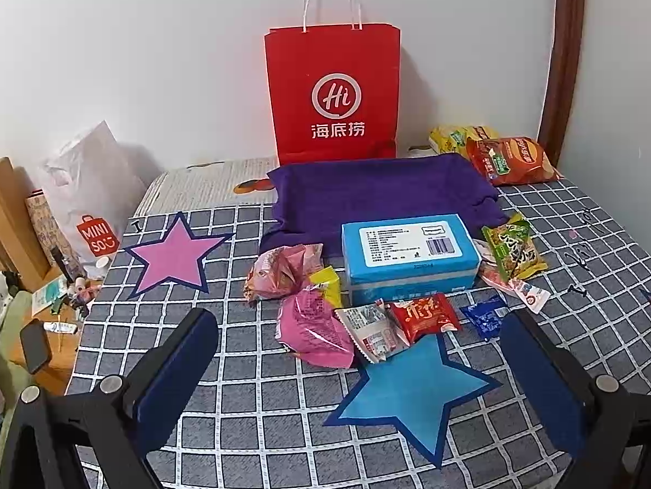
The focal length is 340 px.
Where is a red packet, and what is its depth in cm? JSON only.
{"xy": [424, 317], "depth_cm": 35.3}
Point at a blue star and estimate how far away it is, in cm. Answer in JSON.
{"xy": [415, 389], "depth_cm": 29.7}
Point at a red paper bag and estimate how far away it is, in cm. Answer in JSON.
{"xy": [333, 91], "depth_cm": 54.7}
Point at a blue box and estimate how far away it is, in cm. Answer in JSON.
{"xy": [410, 256], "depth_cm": 37.9}
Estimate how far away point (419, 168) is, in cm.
62.4
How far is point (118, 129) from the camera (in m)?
0.590
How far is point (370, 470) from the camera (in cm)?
23.0
